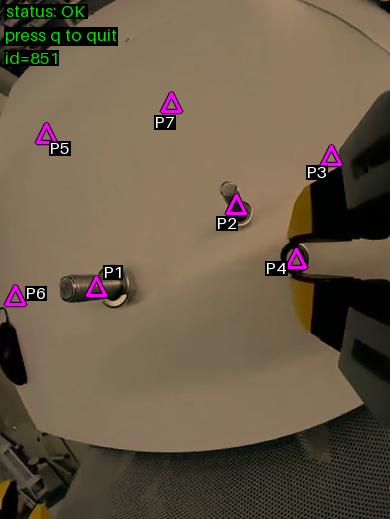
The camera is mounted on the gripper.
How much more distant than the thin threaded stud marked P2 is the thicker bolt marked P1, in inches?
around 1.0 inches

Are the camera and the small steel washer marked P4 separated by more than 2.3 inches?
yes

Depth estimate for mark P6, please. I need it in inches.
around 10.3 inches

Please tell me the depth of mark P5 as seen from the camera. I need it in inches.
around 10.2 inches

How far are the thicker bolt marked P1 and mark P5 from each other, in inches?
around 12.3 inches

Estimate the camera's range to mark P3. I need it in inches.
around 5.6 inches

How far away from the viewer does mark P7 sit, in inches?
around 7.4 inches

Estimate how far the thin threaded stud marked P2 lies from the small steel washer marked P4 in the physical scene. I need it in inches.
around 2.0 inches

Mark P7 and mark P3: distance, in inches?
around 6.4 inches

